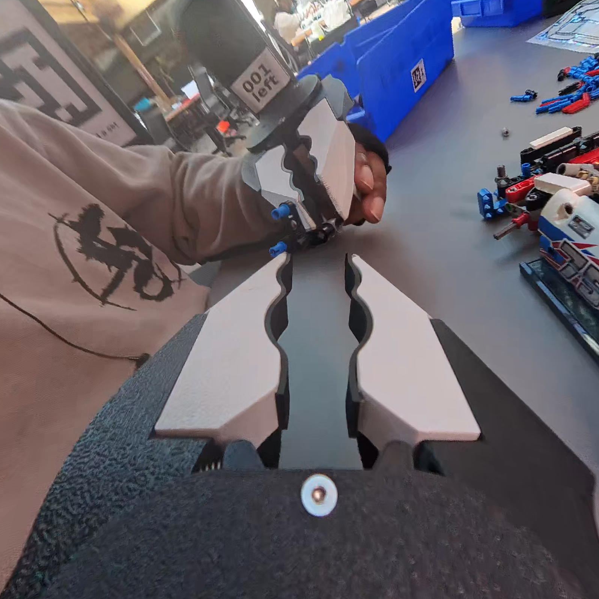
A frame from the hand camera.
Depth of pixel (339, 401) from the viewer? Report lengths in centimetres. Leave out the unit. 18.8
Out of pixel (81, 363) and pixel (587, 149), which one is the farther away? pixel (81, 363)
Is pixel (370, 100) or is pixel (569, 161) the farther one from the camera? pixel (370, 100)
